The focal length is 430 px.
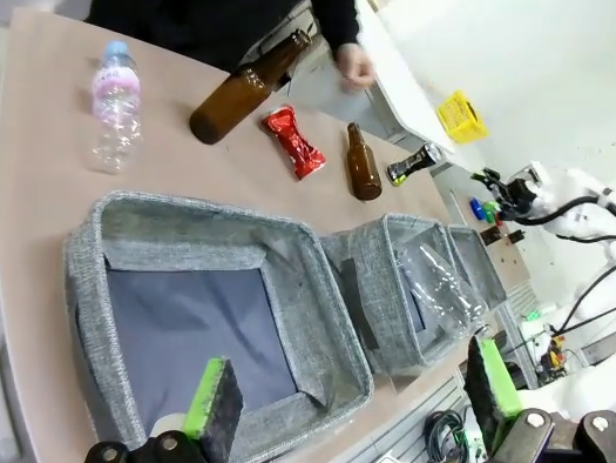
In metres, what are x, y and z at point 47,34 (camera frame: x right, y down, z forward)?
(-0.316, -0.237, 0.407)

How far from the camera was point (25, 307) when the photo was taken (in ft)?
0.934

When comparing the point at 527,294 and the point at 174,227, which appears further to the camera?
the point at 527,294

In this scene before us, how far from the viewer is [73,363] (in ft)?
0.968

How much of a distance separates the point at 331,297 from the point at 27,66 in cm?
43.6

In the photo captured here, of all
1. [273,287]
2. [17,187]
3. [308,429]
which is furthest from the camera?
[273,287]

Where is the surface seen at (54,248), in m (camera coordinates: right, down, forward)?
(-0.223, 0.013, 0.328)

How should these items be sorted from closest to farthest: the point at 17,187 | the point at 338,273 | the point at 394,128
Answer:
the point at 17,187
the point at 338,273
the point at 394,128

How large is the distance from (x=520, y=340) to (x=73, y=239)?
2.097 meters

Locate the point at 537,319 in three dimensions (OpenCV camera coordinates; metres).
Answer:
(1.340, 0.506, 2.202)

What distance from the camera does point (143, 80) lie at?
0.507 metres

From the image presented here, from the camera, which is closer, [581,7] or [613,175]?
[581,7]

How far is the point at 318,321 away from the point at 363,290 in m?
0.097

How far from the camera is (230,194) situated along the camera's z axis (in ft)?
1.780

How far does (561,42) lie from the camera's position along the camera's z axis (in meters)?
2.439

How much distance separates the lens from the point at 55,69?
1.315ft

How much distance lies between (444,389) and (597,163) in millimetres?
2920

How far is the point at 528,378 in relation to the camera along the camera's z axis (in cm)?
185.8

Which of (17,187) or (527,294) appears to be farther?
(527,294)

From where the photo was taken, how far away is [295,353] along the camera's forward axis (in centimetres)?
48.1

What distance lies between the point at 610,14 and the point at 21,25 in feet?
10.789

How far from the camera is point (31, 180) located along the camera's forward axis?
33.3cm

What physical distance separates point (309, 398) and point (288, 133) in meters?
0.400
